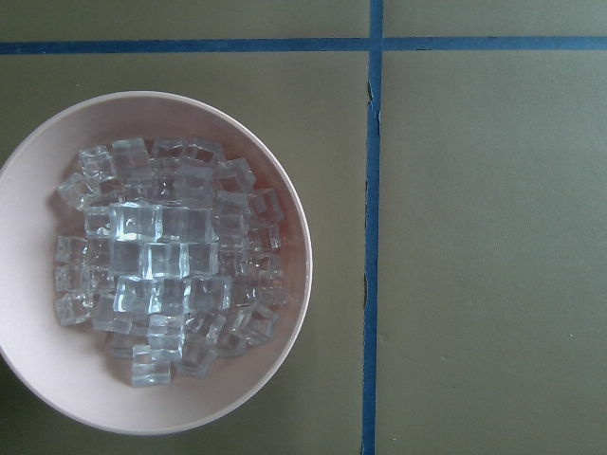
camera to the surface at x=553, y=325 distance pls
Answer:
The surface at x=553, y=325 sits about 33.9 cm away.
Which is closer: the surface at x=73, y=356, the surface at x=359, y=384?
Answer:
The surface at x=73, y=356 is nearer.
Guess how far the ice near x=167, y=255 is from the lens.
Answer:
29.8 cm or so.
